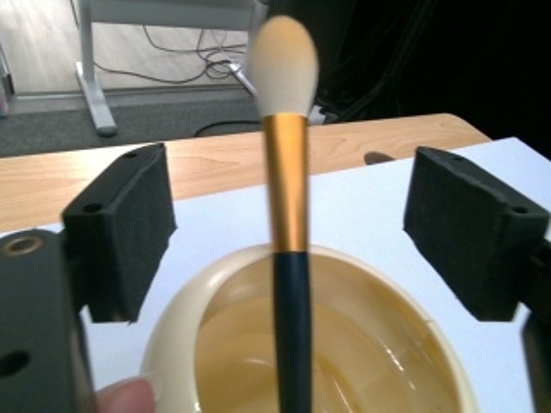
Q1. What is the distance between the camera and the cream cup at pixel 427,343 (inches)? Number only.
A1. 4.9

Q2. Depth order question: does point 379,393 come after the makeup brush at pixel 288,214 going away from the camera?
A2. yes

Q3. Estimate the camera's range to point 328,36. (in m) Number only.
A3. 1.704

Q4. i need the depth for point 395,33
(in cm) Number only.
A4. 147.1

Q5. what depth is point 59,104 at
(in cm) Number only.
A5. 141.7

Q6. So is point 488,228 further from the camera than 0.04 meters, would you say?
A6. yes

